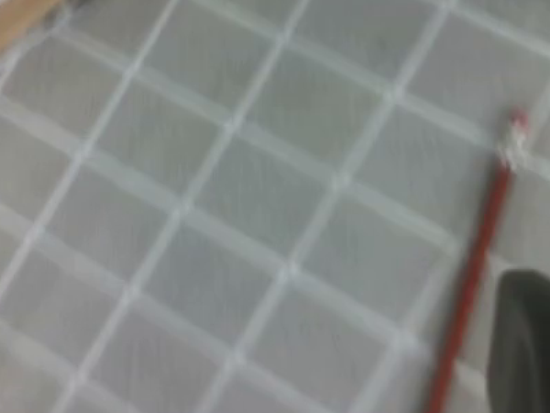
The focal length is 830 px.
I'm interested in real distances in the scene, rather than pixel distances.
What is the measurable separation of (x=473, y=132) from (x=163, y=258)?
12.5 centimetres

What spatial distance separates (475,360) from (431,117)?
8.7 centimetres

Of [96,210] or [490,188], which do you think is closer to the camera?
[490,188]

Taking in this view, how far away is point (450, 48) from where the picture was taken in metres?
0.31

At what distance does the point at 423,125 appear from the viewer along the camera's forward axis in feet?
1.00

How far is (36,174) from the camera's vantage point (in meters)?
0.33

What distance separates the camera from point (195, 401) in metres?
0.31

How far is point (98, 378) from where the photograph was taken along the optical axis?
1.044ft

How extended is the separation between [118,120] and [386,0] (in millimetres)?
114

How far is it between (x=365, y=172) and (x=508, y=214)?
0.05 metres

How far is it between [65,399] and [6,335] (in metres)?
0.04

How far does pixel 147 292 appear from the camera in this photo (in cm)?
31.8

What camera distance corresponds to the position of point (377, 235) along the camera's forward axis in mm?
304

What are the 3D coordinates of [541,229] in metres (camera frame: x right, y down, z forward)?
(0.092, 0.008, 0.294)

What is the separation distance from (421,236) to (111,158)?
124mm

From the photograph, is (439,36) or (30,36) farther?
(30,36)

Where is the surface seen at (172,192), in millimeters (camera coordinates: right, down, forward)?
(-40, -5, 321)

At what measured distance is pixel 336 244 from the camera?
30.6cm

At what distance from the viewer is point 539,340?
95mm

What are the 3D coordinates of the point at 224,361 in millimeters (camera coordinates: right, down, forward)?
(-19, 57, 310)

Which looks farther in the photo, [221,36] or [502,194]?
[221,36]
